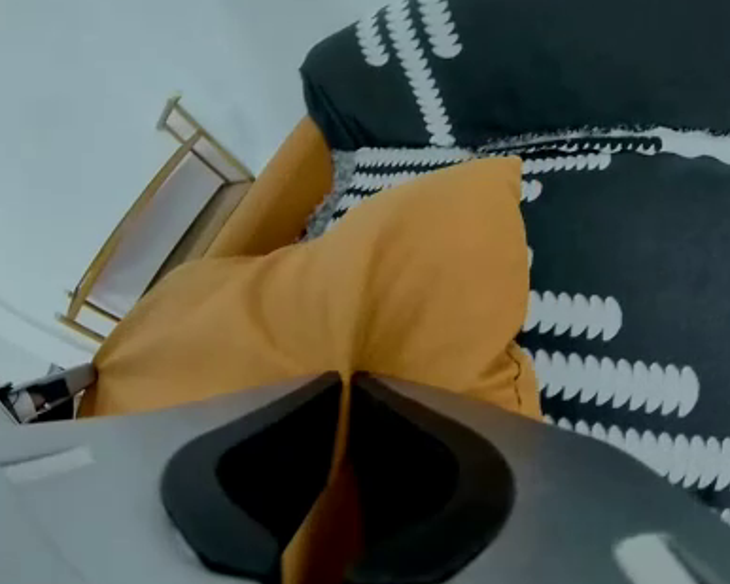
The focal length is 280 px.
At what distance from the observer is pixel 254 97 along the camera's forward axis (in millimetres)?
686

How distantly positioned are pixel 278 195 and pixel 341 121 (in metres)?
0.22

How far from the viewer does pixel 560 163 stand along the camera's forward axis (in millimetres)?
370

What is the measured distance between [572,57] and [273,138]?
0.85 metres

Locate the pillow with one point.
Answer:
(371, 274)

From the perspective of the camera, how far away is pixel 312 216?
1.917 feet

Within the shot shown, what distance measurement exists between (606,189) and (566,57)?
7.75 inches

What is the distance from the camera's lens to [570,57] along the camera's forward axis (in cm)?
26.8

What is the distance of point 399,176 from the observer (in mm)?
558

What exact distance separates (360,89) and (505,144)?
300 mm

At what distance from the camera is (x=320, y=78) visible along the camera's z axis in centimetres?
49.5

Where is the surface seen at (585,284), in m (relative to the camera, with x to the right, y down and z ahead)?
(0.255, 0.000, 0.289)

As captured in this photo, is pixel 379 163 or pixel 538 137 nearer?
pixel 538 137

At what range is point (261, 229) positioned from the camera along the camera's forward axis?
51.7cm

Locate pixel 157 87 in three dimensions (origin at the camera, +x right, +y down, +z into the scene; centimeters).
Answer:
(-76.8, -72.1, 73.3)

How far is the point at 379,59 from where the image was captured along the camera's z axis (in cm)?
40.8

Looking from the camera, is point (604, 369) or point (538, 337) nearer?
point (604, 369)

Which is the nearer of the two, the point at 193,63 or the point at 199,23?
the point at 199,23
